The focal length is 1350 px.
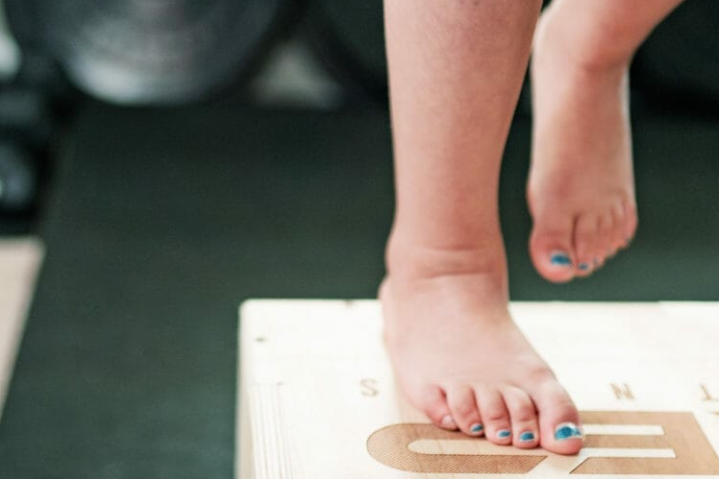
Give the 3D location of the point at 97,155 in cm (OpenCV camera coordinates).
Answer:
(-40, -13, 206)

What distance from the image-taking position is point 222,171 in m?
2.05

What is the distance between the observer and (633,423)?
103cm

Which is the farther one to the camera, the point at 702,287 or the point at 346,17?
the point at 346,17

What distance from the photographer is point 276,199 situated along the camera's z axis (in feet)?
6.44

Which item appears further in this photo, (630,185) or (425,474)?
(630,185)

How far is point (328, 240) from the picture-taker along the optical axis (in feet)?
6.01

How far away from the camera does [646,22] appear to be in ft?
3.47

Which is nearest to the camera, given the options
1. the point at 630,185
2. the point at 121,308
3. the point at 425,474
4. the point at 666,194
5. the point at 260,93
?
the point at 425,474

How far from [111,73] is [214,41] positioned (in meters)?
0.18

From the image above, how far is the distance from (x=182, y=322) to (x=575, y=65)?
0.69m

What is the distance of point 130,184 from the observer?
77.8 inches

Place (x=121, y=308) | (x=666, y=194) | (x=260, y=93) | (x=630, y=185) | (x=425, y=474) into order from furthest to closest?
(x=260, y=93)
(x=666, y=194)
(x=121, y=308)
(x=630, y=185)
(x=425, y=474)

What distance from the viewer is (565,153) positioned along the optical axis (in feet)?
3.70

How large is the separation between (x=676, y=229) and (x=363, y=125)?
60 centimetres

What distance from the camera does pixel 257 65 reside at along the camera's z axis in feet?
7.54

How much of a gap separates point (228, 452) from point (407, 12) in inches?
23.6

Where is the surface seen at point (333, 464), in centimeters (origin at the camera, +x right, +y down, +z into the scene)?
(-2, 16, 94)

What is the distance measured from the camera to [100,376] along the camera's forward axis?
1.49 m

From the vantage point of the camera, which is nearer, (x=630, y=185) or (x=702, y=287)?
(x=630, y=185)

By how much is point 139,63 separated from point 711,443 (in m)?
1.48

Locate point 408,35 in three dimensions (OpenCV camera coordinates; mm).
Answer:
(34, -143, 936)

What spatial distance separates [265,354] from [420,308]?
5.4 inches
